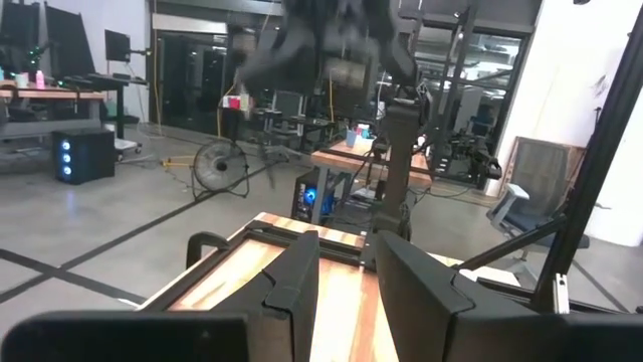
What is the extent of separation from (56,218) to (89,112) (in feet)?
4.733

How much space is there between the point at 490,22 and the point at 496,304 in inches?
215.58

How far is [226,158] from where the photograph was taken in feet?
11.244

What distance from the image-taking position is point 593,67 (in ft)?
13.506

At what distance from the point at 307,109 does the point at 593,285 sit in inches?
149.48

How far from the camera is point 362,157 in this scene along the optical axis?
84.39 inches

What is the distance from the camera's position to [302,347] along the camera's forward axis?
6.9cm

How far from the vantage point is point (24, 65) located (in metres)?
2.969

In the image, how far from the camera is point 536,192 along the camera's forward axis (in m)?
2.809

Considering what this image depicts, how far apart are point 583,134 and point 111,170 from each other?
580.7 centimetres

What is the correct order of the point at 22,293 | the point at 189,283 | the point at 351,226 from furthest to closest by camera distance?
1. the point at 351,226
2. the point at 22,293
3. the point at 189,283

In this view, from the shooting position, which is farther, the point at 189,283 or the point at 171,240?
the point at 171,240

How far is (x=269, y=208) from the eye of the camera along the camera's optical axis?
3.371m

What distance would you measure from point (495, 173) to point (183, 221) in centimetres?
239.7

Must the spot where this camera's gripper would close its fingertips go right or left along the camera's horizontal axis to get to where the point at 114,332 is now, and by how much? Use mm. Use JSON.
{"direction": "left", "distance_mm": 33}

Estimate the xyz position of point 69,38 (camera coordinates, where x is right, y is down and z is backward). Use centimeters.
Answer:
(-264.7, -151.7, -335.6)

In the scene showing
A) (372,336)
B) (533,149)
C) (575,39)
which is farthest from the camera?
(575,39)

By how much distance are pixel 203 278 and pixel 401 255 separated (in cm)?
67.0

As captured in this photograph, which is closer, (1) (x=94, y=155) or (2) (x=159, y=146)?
(1) (x=94, y=155)

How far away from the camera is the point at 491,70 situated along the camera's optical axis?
4613 millimetres

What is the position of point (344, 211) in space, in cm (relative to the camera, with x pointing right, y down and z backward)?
(18.3, 24.4, -290.3)

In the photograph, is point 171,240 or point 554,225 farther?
point 171,240

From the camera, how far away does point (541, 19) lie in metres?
4.226

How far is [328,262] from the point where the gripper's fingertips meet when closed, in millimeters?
727

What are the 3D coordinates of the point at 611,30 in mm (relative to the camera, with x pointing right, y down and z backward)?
(3567, -1900, -3992)

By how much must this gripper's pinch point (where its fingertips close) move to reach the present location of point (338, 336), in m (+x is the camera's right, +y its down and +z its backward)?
(0.016, 0.250, -0.464)

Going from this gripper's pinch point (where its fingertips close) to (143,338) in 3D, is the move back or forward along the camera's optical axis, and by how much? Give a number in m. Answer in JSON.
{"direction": "back", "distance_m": 0.074}
